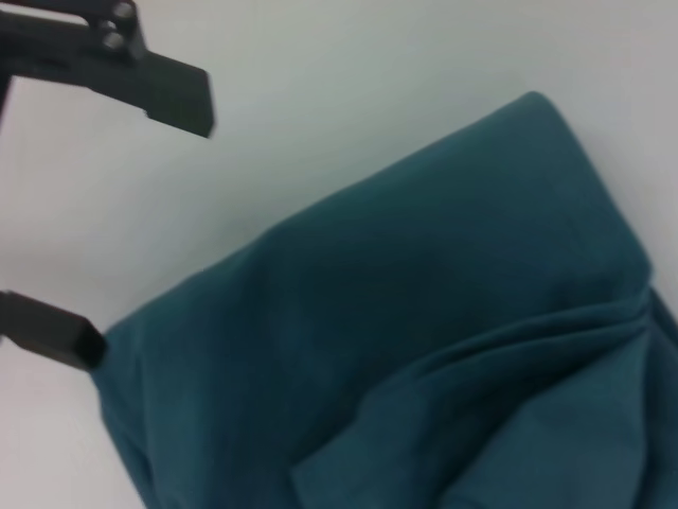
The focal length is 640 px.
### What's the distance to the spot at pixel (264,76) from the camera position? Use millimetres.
~354 millimetres

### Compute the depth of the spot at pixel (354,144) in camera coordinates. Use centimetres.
~34.0 centimetres

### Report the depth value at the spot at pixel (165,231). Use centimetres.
~33.2 centimetres

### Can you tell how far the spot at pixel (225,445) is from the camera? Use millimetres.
~267 millimetres

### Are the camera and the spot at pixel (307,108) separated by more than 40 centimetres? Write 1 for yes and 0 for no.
0

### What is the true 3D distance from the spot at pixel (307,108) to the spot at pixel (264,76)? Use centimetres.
~3.2 centimetres

